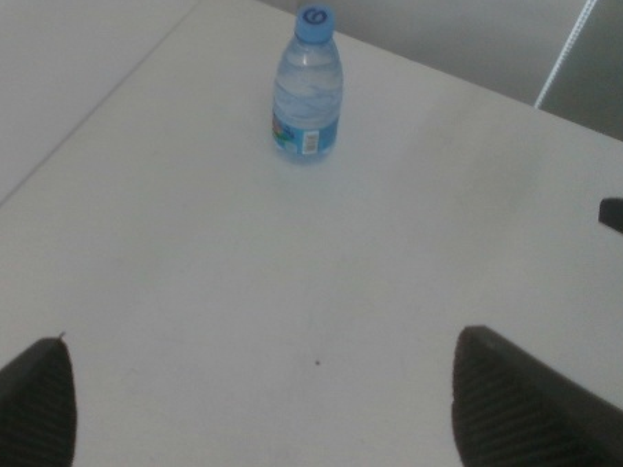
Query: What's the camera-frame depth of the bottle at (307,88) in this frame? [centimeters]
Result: about 53.5 cm
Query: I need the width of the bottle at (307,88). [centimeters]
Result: about 6.1 cm
